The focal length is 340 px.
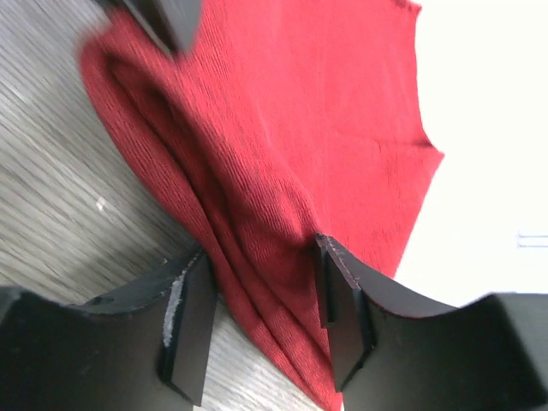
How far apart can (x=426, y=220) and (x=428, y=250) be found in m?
0.029

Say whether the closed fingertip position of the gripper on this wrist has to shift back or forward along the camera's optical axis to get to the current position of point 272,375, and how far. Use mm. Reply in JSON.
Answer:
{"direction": "forward", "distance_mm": 24}

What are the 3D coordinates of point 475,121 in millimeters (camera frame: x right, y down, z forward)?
(292, -122, 485)

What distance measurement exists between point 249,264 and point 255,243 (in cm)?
1.2

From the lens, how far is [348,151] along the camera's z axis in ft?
0.740

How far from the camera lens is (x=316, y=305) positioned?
0.150m

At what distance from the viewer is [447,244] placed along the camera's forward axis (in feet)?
1.197

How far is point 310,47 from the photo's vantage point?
8.20 inches

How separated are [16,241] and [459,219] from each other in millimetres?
423

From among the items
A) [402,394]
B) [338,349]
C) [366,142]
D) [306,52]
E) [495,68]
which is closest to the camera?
[402,394]

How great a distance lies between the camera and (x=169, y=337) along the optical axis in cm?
7.8

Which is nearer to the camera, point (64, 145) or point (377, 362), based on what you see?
point (377, 362)

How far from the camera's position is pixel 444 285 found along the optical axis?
0.349m

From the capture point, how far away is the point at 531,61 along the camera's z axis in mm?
474

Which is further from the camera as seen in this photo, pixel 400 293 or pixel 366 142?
pixel 366 142

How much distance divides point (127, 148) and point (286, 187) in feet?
0.183

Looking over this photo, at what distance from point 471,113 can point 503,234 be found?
221 mm

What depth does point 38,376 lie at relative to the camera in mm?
40

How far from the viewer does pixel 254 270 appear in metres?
0.139

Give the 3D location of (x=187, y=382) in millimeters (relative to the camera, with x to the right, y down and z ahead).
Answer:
(-24, 49, 92)

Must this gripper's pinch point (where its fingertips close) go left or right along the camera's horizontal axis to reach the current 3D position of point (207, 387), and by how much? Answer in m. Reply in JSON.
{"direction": "left", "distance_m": 0.027}

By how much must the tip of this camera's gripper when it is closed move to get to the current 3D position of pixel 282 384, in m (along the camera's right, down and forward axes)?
(0.007, 0.078, 0.029)

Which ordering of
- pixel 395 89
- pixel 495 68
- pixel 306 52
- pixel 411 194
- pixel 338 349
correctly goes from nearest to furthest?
pixel 338 349
pixel 306 52
pixel 411 194
pixel 395 89
pixel 495 68

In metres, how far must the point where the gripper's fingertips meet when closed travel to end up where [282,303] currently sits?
0.027

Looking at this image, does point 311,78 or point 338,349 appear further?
point 311,78

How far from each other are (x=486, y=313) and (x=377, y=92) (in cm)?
25.5

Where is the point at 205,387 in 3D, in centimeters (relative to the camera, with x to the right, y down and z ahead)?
(-3.0, 8.0, 14.6)
